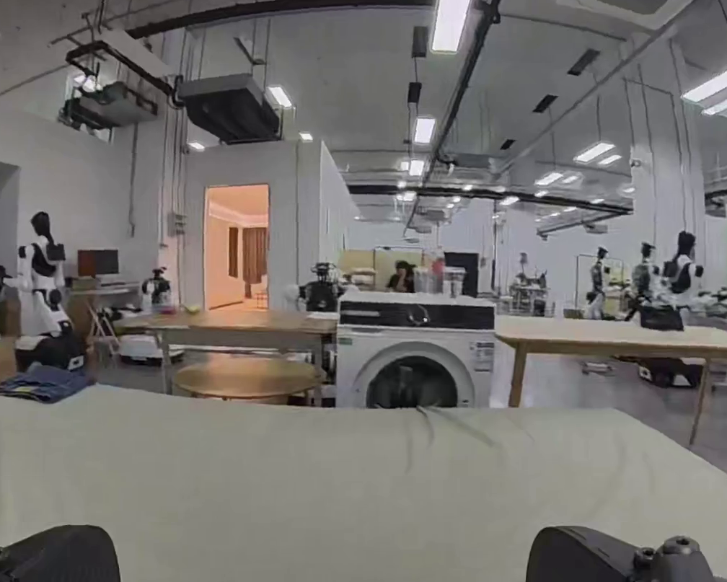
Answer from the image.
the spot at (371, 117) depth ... 857 cm
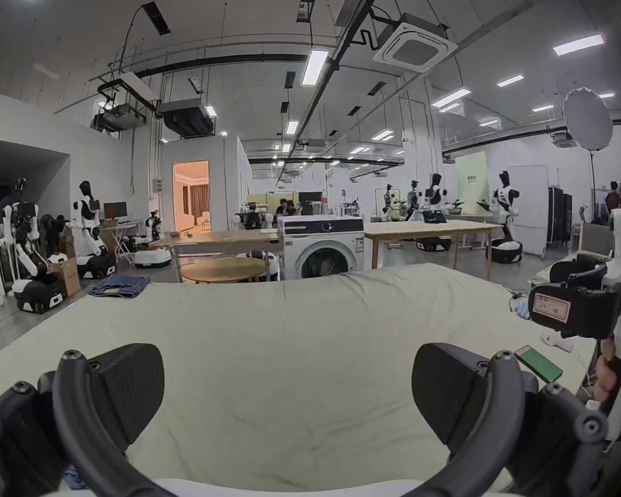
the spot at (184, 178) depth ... 579 cm
